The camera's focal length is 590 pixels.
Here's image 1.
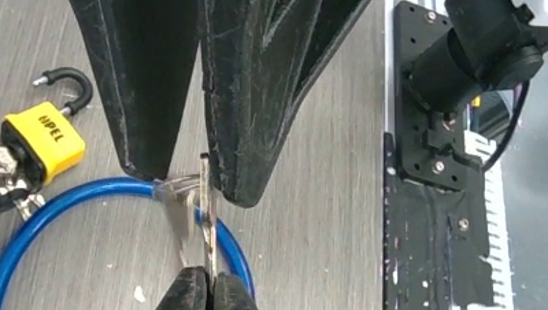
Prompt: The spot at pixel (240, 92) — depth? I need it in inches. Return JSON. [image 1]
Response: {"estimate_in": 4.6}

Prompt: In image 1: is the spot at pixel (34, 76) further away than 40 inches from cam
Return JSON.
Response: {"estimate": false}

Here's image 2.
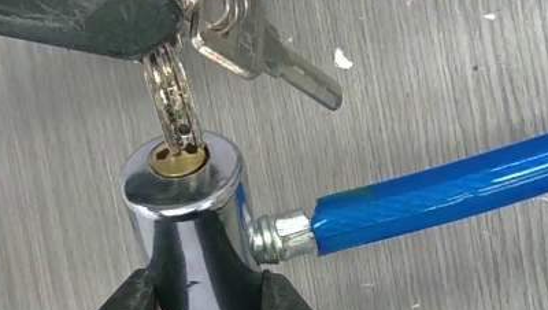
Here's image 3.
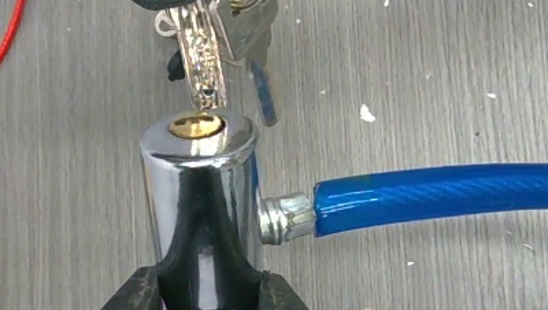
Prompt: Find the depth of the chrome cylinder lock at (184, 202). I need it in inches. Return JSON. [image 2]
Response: {"estimate_in": 4.1}

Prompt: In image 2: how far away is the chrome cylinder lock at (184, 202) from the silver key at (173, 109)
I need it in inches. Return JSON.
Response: {"estimate_in": 0.7}

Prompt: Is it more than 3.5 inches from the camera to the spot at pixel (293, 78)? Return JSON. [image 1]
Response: {"estimate": true}

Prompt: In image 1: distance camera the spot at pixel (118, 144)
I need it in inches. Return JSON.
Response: {"estimate_in": 5.3}

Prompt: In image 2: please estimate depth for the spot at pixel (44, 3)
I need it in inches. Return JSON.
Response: {"estimate_in": 3.7}

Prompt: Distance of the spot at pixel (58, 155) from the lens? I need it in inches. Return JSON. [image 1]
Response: {"estimate_in": 14.8}

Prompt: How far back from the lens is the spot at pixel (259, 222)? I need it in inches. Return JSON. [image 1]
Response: {"estimate_in": 17.8}

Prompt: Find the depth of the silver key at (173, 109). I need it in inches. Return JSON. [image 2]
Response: {"estimate_in": 4.3}

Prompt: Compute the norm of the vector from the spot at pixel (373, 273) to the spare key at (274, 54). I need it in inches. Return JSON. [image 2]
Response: {"estimate_in": 7.0}

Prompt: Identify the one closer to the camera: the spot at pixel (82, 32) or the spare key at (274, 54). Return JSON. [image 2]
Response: {"estimate": "spot at pixel (82, 32)"}

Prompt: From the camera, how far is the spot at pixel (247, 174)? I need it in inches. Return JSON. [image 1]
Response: {"estimate_in": 4.9}

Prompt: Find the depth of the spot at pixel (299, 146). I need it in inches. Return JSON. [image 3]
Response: {"estimate_in": 13.3}

